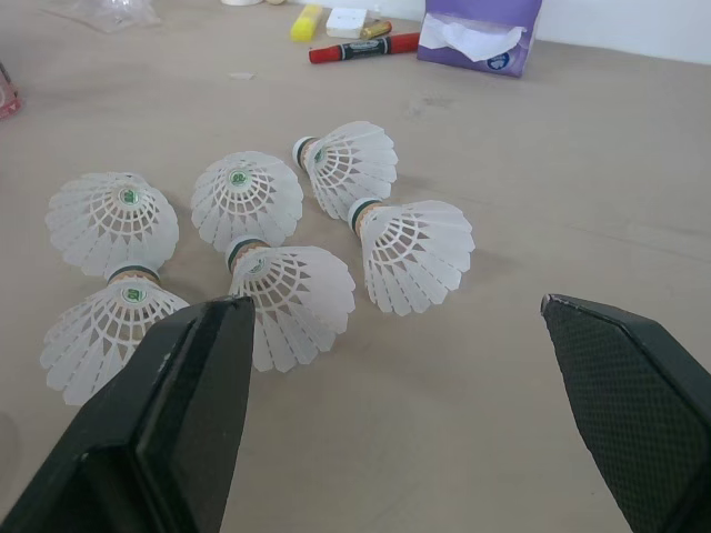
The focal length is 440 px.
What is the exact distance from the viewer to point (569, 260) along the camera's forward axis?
0.252 m

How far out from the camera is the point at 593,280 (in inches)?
9.48

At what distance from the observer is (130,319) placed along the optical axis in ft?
0.648

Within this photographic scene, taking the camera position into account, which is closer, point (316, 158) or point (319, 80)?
point (316, 158)

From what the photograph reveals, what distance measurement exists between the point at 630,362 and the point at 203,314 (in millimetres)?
72

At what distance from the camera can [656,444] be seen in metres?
0.065

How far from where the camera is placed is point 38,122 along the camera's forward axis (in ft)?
1.214

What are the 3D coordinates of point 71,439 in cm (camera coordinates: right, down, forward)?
(-3.6, 2.2, 5.5)

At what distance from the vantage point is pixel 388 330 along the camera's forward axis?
218 millimetres

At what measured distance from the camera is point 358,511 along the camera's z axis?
156 mm

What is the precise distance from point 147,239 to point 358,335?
13.1 cm

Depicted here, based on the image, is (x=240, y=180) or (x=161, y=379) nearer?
(x=161, y=379)

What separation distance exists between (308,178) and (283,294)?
0.124 meters

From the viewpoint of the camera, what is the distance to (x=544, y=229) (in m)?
0.272

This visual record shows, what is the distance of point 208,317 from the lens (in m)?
0.076

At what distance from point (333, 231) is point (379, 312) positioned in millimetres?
72

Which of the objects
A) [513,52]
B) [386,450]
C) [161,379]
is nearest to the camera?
[161,379]

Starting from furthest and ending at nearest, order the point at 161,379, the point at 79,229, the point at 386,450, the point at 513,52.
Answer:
the point at 513,52
the point at 79,229
the point at 386,450
the point at 161,379

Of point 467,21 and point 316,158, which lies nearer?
point 316,158

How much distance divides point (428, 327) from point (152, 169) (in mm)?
235

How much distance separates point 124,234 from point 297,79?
0.282 meters

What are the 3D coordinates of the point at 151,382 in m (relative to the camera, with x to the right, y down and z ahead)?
(-0.029, 0.016, 0.061)

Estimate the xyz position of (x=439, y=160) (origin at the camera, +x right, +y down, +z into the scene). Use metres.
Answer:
(0.064, -0.083, 0.332)
